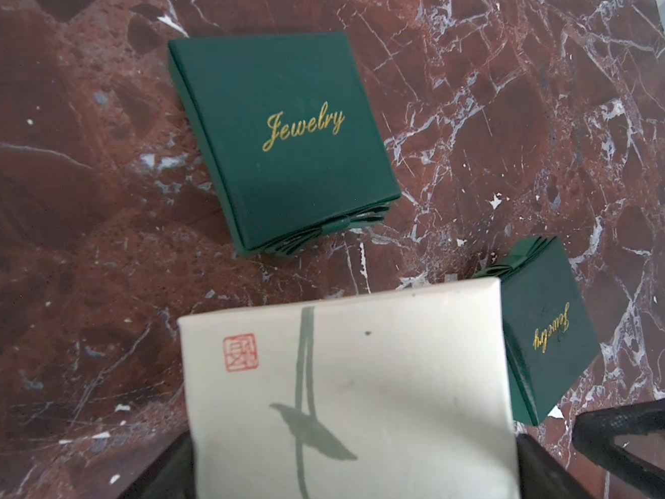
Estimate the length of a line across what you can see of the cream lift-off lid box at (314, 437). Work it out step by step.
Real span ~ 8.2 cm
Edge pixels: (195, 448), (511, 420)
Apparent span = sqrt((511 - 195)**2 + (448 - 420)**2) = 317 px
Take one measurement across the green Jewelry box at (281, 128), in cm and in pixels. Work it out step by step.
Real span ~ 8.5 cm
Edge pixels: (203, 157), (366, 98)
Apparent span = sqrt((366 - 203)**2 + (157 - 98)**2) = 173 px
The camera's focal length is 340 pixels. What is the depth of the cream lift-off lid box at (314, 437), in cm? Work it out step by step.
Distance from the camera = focal length * real span / apparent span = 340 * 8.2 / 317 = 8.8 cm
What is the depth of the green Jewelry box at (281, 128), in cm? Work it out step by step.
Distance from the camera = focal length * real span / apparent span = 340 * 8.5 / 173 = 16.7 cm
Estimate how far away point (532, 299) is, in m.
0.214
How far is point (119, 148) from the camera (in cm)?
15.3
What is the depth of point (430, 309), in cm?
8.9
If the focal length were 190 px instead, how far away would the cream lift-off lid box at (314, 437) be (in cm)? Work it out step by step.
Distance from the camera = focal length * real span / apparent span = 190 * 8.2 / 317 = 4.9 cm
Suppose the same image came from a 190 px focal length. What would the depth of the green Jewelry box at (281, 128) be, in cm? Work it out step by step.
Distance from the camera = focal length * real span / apparent span = 190 * 8.5 / 173 = 9.3 cm
